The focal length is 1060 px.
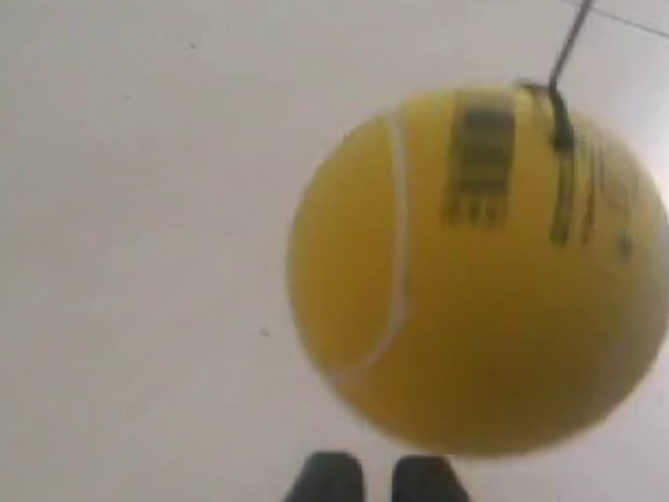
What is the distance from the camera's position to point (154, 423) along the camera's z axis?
0.378 metres

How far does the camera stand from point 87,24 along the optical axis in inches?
25.02

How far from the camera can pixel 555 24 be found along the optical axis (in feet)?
2.459

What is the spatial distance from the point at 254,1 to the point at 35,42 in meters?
0.155

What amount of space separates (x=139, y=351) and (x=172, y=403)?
1.20 inches

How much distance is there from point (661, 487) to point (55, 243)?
26.4 cm

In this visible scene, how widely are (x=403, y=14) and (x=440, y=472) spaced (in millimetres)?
644

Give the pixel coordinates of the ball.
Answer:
(481, 269)

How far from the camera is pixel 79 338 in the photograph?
41.0 centimetres

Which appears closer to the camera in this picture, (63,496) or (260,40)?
(63,496)

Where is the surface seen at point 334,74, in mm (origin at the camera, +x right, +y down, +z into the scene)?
(0, -104, 631)

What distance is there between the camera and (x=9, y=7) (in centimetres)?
63.9

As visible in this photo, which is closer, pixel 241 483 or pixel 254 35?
pixel 241 483

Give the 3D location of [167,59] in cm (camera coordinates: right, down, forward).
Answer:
(-9.4, -10.8, 61.5)

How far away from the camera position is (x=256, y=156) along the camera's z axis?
541mm

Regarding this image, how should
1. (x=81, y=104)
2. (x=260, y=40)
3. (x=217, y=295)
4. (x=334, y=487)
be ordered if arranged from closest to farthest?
(x=334, y=487) → (x=217, y=295) → (x=81, y=104) → (x=260, y=40)

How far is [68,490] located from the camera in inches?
13.74

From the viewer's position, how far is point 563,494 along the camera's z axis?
0.377m
